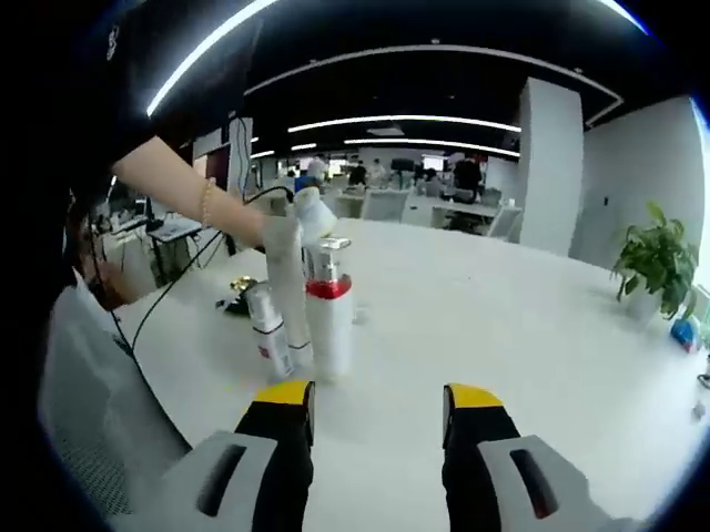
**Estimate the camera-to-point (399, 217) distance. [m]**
~2.09 metres.

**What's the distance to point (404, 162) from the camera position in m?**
~4.88 metres.

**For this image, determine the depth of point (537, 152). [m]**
~1.91 metres.

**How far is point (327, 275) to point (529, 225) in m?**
~2.94 metres.

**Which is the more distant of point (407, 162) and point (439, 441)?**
Point (407, 162).

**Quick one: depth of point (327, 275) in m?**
~0.21 metres.

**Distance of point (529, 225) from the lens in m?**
~2.29 metres.

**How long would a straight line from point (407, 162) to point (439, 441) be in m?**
~5.50 metres.

